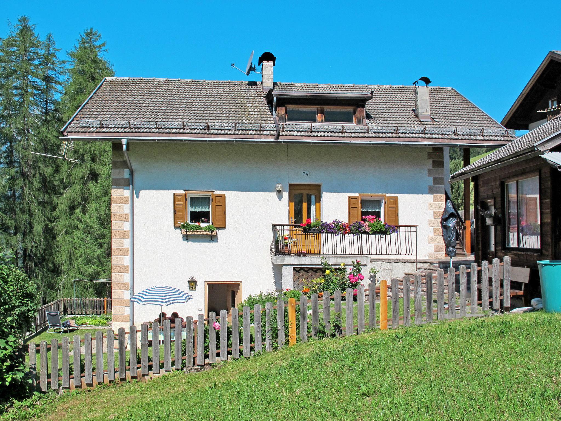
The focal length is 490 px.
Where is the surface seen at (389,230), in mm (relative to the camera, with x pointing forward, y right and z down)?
(14039, 3109, 566)

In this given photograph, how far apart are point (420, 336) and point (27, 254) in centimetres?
2495

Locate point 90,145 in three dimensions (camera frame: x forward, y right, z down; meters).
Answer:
(27.17, -10.49, -3.57)

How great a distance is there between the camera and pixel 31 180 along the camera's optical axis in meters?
25.8

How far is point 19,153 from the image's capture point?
83.5 feet

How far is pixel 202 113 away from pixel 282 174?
304 cm

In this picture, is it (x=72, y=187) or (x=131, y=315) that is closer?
(x=131, y=315)

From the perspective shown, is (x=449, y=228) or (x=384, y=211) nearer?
(x=449, y=228)

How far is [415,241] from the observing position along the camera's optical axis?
14492 millimetres

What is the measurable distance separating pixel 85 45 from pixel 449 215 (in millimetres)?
25326

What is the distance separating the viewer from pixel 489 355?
5.36 metres

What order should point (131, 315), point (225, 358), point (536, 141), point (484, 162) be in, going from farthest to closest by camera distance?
point (131, 315) > point (484, 162) > point (536, 141) > point (225, 358)

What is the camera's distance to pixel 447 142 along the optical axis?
14.0 m

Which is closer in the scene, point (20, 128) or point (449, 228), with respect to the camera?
point (449, 228)

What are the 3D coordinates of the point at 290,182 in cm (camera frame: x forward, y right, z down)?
(1427, 28, -80)

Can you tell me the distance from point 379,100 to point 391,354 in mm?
12429

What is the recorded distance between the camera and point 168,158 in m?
13.9

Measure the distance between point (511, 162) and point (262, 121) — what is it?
7.27 meters

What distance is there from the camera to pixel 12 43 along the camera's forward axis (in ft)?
85.0

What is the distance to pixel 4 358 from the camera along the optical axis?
626cm

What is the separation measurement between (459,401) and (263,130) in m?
10.6

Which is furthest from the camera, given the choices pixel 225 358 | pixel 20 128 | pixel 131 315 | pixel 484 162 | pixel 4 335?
pixel 20 128

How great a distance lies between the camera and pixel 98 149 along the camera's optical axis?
27.4 m
